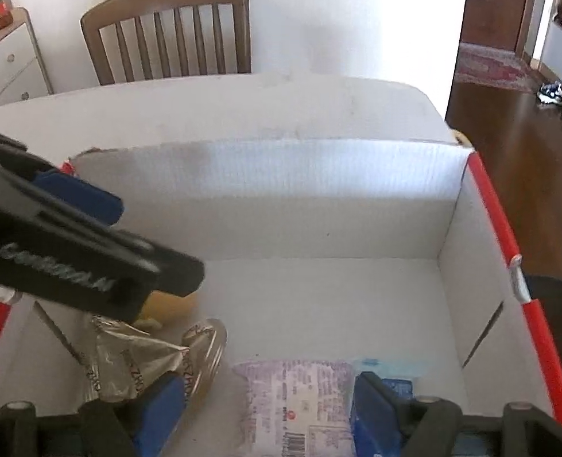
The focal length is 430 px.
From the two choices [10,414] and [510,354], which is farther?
[510,354]

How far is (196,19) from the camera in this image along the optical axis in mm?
1057

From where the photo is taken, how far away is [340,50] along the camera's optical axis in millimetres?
1152

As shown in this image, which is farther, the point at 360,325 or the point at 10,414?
the point at 360,325

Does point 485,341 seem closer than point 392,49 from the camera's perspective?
Yes

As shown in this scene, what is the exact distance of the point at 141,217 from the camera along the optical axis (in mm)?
303

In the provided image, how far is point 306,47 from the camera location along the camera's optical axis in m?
1.152

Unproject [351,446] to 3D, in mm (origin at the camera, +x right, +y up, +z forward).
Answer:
(37, -112, 200)

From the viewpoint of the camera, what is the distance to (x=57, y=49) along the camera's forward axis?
1.129 meters

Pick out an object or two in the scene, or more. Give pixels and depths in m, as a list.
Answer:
- table (223, 106): 0.512 m

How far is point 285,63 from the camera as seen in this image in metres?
1.188

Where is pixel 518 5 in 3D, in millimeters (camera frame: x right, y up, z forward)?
(1591, 1562, 2294)

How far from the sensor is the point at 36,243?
0.094 metres

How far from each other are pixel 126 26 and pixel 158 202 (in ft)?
3.181

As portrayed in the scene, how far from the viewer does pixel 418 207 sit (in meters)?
0.296

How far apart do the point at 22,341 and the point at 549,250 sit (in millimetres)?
1562

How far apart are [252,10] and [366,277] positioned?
1.001 m

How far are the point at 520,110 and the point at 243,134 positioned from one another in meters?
2.112
